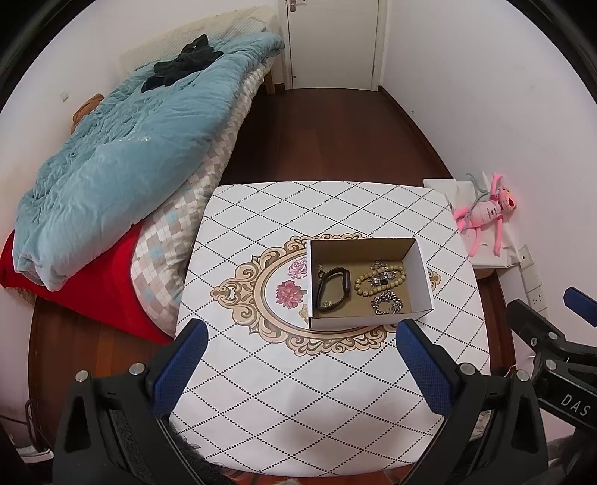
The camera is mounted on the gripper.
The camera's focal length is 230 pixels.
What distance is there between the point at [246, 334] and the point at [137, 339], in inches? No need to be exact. 31 inches
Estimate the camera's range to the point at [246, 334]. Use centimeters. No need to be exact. 34 centimeters
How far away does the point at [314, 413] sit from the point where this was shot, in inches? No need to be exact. 11 inches
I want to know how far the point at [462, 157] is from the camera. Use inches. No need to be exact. 35 inches
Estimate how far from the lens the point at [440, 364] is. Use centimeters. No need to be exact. 7 centimeters
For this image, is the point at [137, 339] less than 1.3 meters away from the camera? yes
